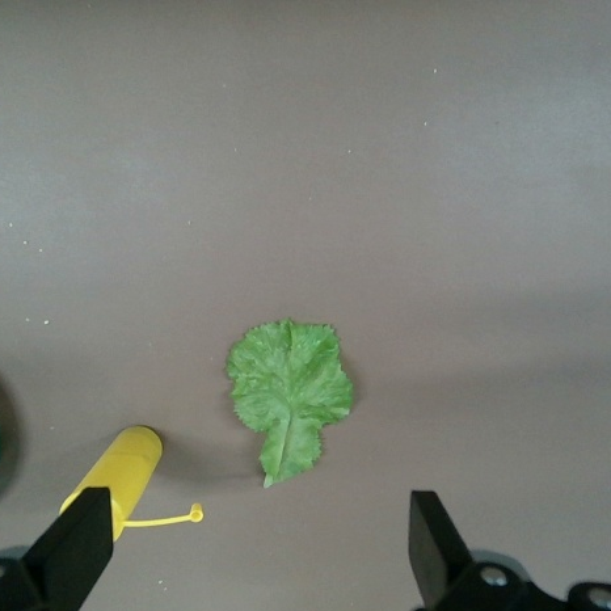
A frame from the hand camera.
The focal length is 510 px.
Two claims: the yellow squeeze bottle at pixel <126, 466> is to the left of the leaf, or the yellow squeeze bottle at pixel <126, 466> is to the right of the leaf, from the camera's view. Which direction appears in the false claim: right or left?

Right

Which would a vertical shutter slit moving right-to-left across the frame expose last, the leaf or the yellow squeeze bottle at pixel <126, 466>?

The yellow squeeze bottle

